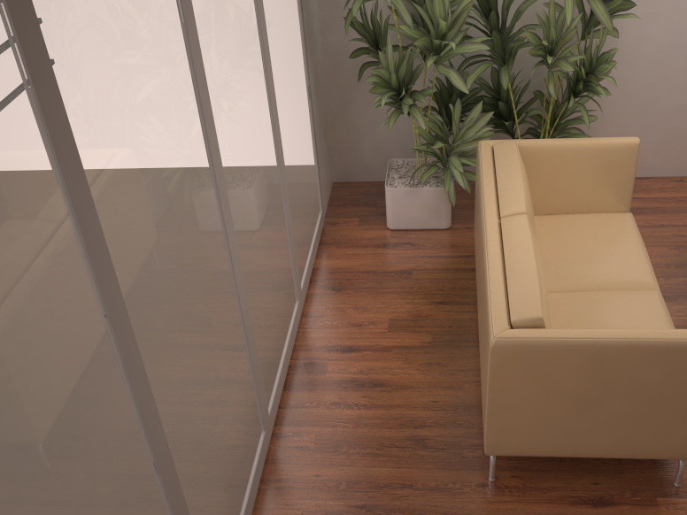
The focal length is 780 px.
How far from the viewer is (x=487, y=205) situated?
3.77 m

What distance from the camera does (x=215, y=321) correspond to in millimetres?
2826

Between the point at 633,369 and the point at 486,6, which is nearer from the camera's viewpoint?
the point at 633,369

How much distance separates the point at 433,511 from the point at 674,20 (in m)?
3.52

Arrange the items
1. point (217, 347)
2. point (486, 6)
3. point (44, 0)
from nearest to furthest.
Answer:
point (44, 0) → point (217, 347) → point (486, 6)

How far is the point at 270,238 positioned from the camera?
3.73 meters

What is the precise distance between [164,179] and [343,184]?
3512mm

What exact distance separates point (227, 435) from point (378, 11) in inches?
127

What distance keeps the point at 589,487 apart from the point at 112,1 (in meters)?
2.61

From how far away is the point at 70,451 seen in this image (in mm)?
1716

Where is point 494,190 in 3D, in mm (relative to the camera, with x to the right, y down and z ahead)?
(744, -326, 3887)

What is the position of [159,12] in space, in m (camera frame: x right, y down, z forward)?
(-0.53, -0.70, 2.35)

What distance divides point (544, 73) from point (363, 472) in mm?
3082

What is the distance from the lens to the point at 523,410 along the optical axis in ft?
10.1

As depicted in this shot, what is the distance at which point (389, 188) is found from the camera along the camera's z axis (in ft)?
16.5

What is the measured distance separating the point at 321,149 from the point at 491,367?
2707 millimetres

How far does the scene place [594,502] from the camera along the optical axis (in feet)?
10.5

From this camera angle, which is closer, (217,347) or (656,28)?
(217,347)

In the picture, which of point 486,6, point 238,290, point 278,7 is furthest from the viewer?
point 486,6

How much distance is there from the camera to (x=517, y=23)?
5104mm

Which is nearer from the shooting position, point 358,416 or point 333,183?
point 358,416

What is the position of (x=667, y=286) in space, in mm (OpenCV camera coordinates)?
(1850, 165, 4448)

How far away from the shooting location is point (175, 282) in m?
2.42
